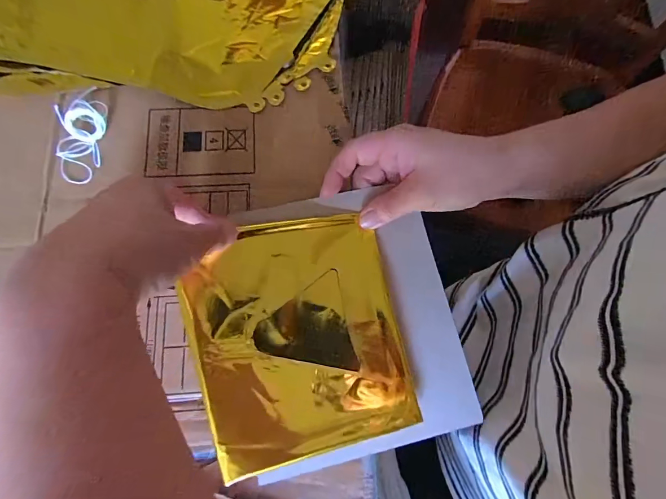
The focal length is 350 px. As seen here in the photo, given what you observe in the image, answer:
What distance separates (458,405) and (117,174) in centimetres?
32.1

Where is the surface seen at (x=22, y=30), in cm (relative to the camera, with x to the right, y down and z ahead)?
(-34.0, -24.1, 38.5)

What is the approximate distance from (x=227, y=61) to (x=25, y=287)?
0.841ft

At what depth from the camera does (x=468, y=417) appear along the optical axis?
25.3cm

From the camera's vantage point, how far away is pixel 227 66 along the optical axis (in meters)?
0.315

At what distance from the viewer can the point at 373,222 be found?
0.279m

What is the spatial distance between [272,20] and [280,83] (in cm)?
6.9

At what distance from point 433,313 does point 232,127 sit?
0.753ft

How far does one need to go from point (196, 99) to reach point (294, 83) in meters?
0.087

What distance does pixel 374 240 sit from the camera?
0.283 metres

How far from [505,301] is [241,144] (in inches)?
10.90

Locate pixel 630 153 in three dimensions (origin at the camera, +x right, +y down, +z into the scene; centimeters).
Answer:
(21.3, -6.8, 25.1)

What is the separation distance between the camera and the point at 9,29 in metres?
0.379

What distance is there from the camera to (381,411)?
0.244 m

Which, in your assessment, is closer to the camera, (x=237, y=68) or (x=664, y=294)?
(x=664, y=294)

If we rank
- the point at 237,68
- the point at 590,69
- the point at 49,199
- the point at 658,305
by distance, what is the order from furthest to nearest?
the point at 590,69 → the point at 237,68 → the point at 49,199 → the point at 658,305

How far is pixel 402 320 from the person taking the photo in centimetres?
27.8

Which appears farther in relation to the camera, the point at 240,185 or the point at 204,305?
the point at 240,185

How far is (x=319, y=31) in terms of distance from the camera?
1.066 feet

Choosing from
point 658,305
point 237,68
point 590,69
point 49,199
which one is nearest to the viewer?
point 658,305

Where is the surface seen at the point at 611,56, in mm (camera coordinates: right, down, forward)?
(585, -406, 736)

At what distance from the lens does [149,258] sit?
0.181 metres

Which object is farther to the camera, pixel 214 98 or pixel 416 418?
pixel 214 98
